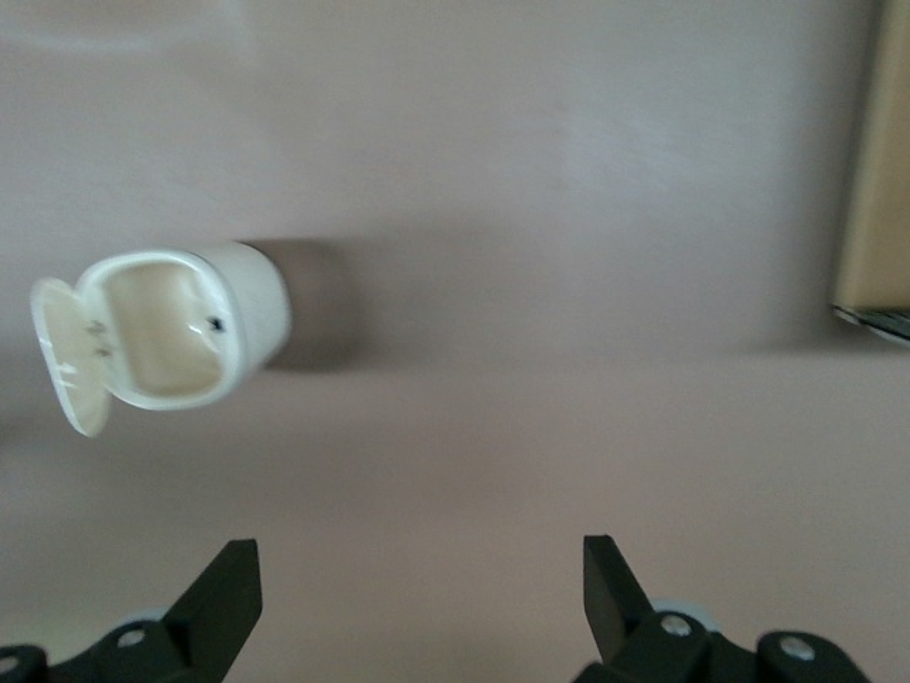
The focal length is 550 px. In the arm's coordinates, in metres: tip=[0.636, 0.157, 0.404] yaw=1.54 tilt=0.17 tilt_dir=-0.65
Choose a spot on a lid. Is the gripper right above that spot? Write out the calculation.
Lid: pixel (67, 333)
Spot straight below the gripper: (492, 288)
Error right in the picture ~ -0.307 m
Error up in the picture ~ 0.001 m
Picture right, in the arm's axes = (cos(yaw), sin(yaw)) = (cos(1.54), sin(1.54)) = (0.031, 1.000)
Picture up, in the arm's axes = (-sin(yaw), cos(yaw)) = (-1.000, 0.031)
Move = error right * picture right + error up * picture up = -0.307 * (0.031, 1.000) + 0.001 * (-1.000, 0.031) = (-0.011, -0.307) m
Target = tip + move = (0.636, 0.157) + (-0.011, -0.307) = (0.625, -0.150) m
Length of the move = sqrt((-0.011)**2 + (-0.307)**2) = 0.307 m
Lined up (within 0.02 m)? 0.307 >= 0.02, so no
